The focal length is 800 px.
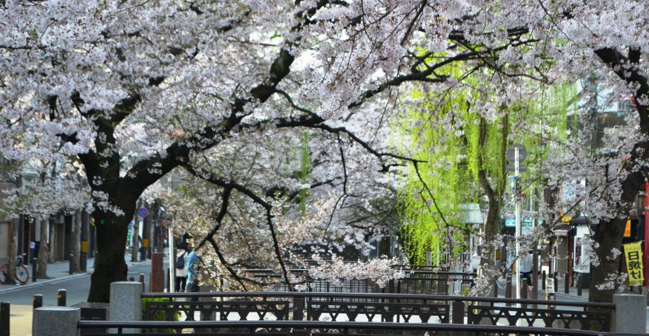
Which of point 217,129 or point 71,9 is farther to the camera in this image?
point 217,129

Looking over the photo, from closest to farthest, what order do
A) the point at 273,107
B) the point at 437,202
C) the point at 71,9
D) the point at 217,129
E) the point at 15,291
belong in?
the point at 71,9
the point at 217,129
the point at 273,107
the point at 437,202
the point at 15,291

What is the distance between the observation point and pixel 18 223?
118 feet

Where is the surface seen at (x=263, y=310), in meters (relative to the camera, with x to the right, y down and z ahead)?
(-0.75, 1.76, 9.94)

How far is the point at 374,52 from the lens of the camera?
8.15 metres

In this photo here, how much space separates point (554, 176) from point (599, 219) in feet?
7.44

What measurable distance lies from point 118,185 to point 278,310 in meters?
3.70

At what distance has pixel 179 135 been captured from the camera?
42.0ft

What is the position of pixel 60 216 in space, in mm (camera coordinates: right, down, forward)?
(-16500, 3063, 50375)

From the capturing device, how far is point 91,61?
28.2 feet

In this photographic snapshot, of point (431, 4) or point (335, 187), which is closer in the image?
point (431, 4)

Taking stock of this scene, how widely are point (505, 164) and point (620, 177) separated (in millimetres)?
5677

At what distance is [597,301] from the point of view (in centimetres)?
1117

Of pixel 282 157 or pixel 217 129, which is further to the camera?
pixel 282 157

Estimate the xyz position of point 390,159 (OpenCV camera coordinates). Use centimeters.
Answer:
(161, -21, 1977)

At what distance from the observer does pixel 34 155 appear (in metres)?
10.3

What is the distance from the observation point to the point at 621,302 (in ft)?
31.3

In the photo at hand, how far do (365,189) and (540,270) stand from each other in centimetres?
1842

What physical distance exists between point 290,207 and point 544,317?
14528mm

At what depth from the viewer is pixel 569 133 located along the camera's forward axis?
18391 millimetres

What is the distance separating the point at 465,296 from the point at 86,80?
18.3 feet

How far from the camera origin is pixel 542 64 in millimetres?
10914

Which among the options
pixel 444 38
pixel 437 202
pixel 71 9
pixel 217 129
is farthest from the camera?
pixel 437 202
